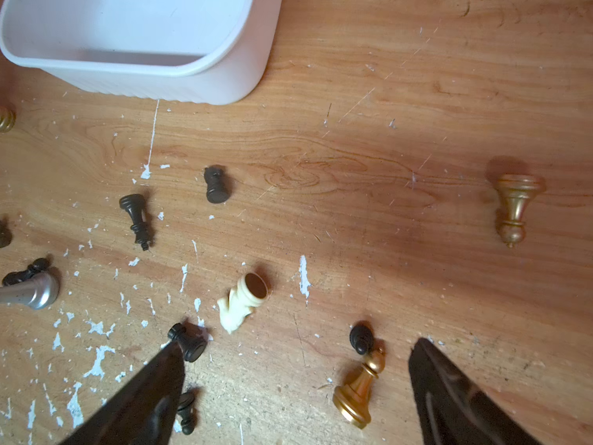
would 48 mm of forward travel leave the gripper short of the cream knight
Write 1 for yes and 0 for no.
1
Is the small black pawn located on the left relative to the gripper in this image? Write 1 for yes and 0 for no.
0
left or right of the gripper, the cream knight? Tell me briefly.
Left, I think.
